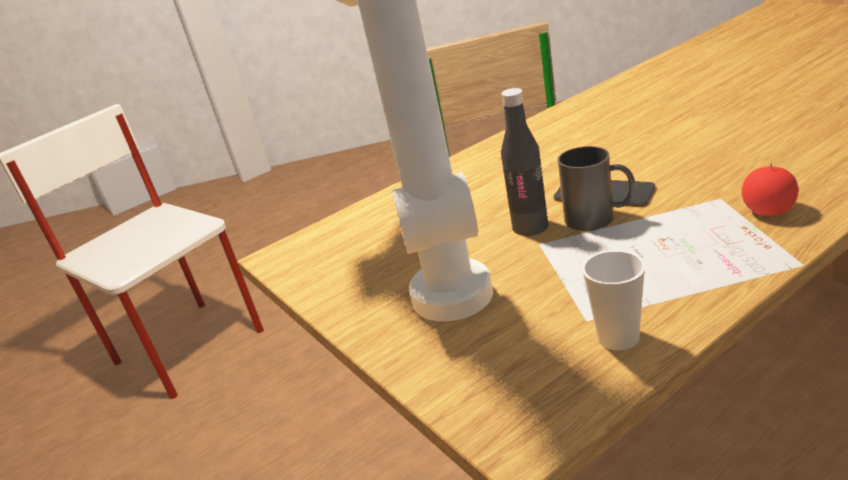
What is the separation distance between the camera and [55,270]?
3.34 metres

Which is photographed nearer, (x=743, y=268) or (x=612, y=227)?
(x=743, y=268)

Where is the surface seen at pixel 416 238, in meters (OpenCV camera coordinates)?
(-0.010, -0.002, 0.899)

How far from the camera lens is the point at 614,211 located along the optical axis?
1126 mm

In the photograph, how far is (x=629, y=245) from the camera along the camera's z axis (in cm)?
103.3

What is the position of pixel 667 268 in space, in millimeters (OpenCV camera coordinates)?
(339, 40, 965)

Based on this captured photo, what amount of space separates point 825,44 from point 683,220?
0.84 metres

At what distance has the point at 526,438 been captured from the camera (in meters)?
0.75

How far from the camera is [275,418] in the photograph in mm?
2126

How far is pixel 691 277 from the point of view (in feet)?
3.08

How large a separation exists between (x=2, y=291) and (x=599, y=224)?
3141mm

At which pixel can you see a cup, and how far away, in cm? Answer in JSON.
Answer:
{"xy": [616, 298], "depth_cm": 79.4}

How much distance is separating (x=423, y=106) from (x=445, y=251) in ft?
0.64

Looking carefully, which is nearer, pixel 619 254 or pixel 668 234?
pixel 619 254

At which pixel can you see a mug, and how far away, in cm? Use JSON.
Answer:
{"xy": [590, 187], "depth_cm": 105.2}

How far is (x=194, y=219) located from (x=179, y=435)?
28.32 inches

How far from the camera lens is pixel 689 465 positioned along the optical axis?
1.69 m

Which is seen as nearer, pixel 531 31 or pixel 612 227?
pixel 612 227

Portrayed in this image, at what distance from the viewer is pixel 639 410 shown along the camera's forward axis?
0.77 meters
